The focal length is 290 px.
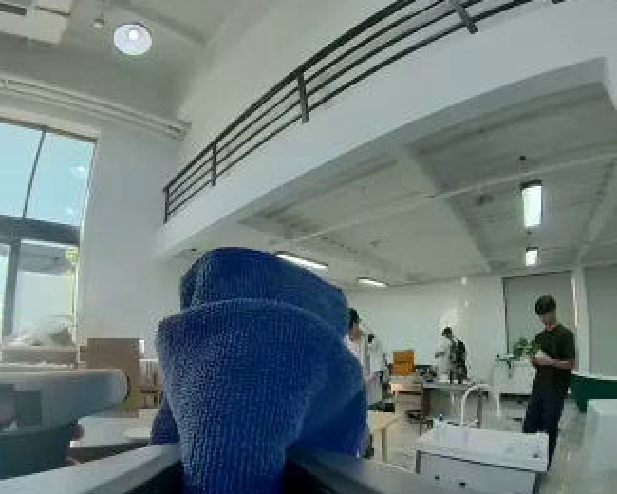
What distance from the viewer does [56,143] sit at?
3.506 metres

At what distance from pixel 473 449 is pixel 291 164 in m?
2.297

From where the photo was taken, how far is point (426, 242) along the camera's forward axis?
459.5 cm

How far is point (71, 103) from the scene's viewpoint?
11.198 feet

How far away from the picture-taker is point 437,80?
1.698 meters

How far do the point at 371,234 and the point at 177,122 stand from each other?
146.17 inches

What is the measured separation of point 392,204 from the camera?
11.074 ft

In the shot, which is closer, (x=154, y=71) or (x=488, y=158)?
(x=488, y=158)

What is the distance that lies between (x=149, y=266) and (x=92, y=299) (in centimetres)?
104.2

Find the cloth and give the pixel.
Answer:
[247, 436]

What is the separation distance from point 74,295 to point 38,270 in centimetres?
68.1

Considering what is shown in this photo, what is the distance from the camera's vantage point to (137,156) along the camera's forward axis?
4.323m

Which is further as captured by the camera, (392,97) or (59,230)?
(59,230)

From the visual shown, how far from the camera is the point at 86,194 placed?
12.023 ft

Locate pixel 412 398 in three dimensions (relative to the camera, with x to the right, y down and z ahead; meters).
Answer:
(2.175, 2.846, 5.176)

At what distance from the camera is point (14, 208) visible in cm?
282.3

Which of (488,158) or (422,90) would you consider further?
(488,158)

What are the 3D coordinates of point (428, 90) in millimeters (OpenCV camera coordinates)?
(759, -970, 1732)
